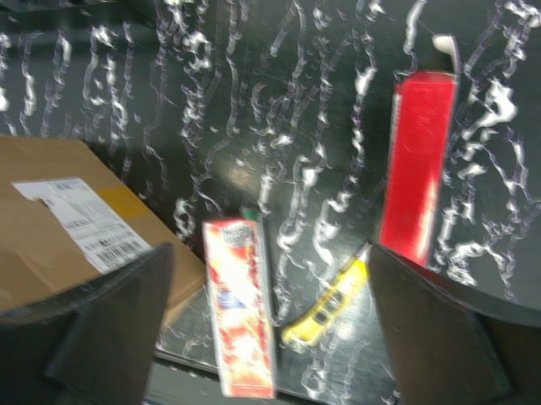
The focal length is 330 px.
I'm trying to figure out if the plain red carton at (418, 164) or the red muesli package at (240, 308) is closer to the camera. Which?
The plain red carton
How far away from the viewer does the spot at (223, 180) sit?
38.1 cm
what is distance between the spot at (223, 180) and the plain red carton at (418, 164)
20.7 cm
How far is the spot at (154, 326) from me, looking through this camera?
12.2 cm
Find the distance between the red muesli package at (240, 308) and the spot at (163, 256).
23.5 cm
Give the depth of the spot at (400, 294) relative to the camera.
10.9 cm
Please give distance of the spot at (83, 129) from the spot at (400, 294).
44.3 cm
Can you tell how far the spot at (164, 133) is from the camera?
39.3 cm
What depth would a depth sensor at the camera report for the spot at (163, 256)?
13.2 cm
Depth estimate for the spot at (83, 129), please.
42.2 cm
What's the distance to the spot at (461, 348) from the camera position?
7.4 cm
